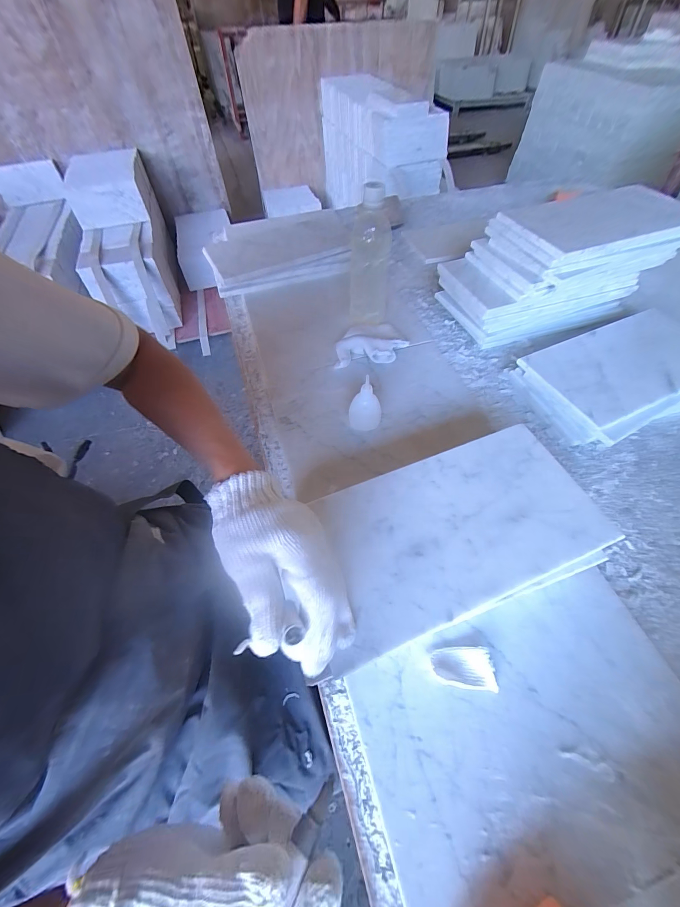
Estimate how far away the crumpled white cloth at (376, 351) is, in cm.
54.4
